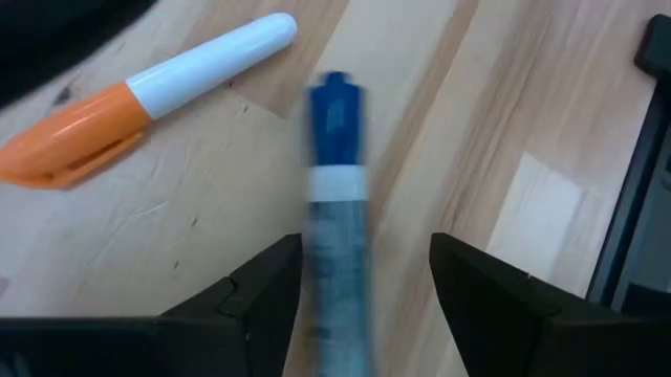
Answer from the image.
Q1. Suppose a hand presses on the camera-view left side of the orange-capped marker at x=158, y=95 and shoves it sideways; will the orange-capped marker at x=158, y=95 go away from the gripper or toward the gripper?
A1. toward the gripper

Q2. Suppose the barrel is dragged straight away from the orange-capped marker at x=158, y=95. Which way does it move in the camera's view, left or right?
A2. right

